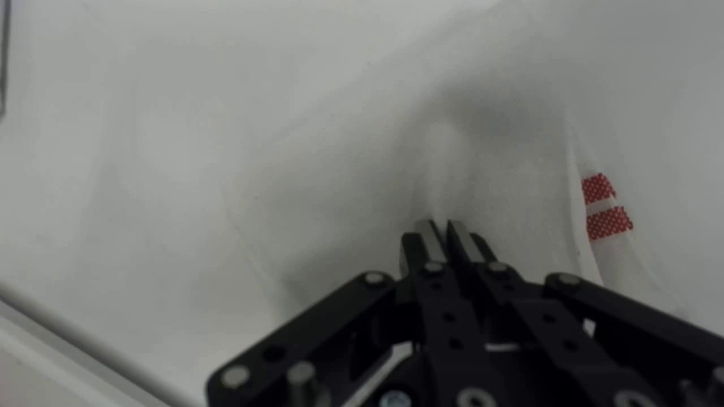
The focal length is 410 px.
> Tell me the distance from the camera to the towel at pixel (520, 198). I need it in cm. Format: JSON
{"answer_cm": 17.0}
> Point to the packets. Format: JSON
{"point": null}
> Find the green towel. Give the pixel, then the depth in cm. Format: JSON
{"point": null, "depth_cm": null}
